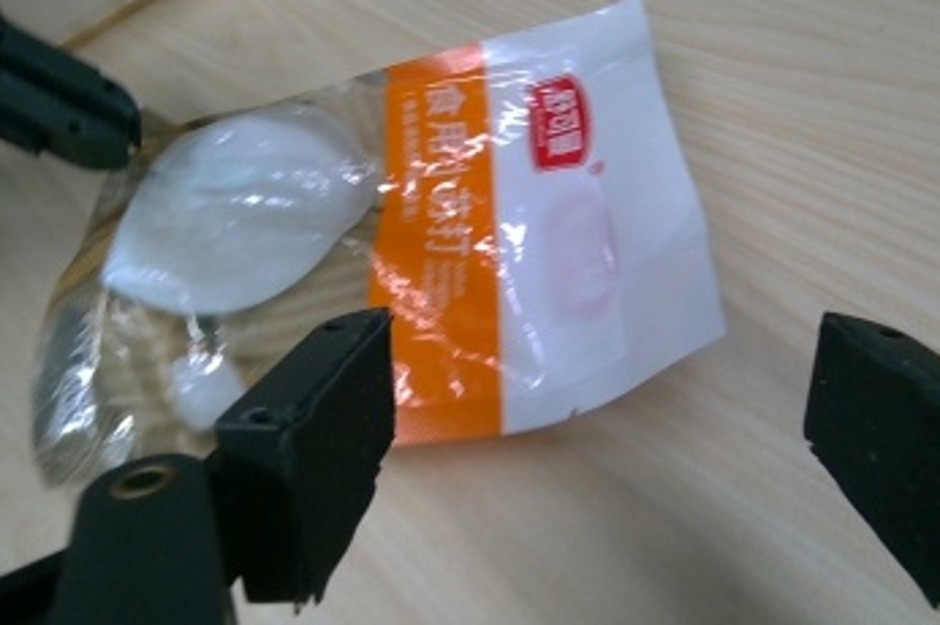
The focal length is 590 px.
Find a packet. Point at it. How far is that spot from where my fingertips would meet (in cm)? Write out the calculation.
Where the fingertips would meet: pixel (589, 333), depth ~ 11.2 cm
Packet: pixel (460, 191), depth ~ 19.2 cm
Ahead = object depth - fingertip depth = 19.2 - 11.2 = 8.0 cm
Right of the fingertips ~ -3.5 cm
Down from the fingertips ~ -4.1 cm
Distance = sqrt(ahead**2 + right**2 + down**2) = sqrt(8.0**2 + (-3.5)**2 + (-4.1)**2) = 9.6 cm
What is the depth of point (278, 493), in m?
0.065
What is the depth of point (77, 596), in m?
0.047
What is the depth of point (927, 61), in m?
0.211
